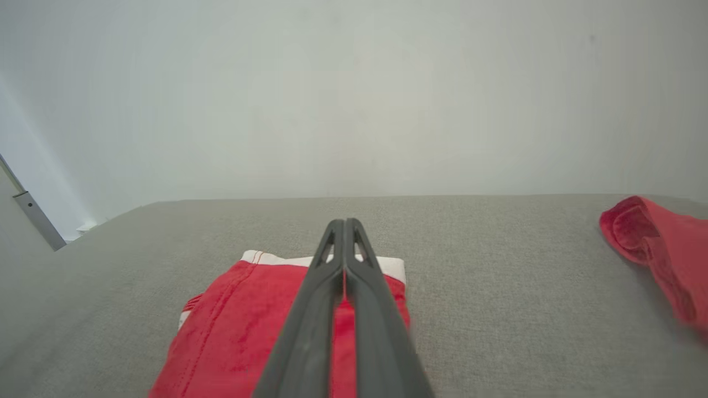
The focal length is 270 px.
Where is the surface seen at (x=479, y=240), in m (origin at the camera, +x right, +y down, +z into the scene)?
(0.142, 0.048, 0.299)

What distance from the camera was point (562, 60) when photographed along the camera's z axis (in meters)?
0.435

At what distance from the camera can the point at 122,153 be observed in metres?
0.794

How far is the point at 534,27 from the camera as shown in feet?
1.393

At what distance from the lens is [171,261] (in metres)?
0.344

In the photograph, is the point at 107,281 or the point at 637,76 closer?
the point at 107,281

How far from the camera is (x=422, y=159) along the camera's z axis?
57.3cm

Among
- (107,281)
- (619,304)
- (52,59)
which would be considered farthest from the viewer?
(52,59)

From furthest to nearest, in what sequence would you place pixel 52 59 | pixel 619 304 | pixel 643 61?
pixel 52 59 → pixel 643 61 → pixel 619 304

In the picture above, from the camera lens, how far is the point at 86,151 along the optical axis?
830mm

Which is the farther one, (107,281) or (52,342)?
(107,281)

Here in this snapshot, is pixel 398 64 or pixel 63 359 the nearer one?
pixel 63 359

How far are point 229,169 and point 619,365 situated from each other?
0.764 metres

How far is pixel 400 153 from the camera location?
1.902 ft

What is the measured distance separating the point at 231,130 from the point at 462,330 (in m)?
0.646

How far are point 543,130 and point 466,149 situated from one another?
137mm

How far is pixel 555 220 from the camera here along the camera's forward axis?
319 mm

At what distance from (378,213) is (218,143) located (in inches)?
20.04

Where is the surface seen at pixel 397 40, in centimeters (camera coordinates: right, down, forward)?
(8.4, -28.2, 48.3)

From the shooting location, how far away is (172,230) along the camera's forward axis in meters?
0.426

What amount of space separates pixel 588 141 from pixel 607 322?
41.7 centimetres

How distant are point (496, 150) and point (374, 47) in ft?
0.996

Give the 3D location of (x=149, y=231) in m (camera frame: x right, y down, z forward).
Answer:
(-0.331, 0.055, 0.442)
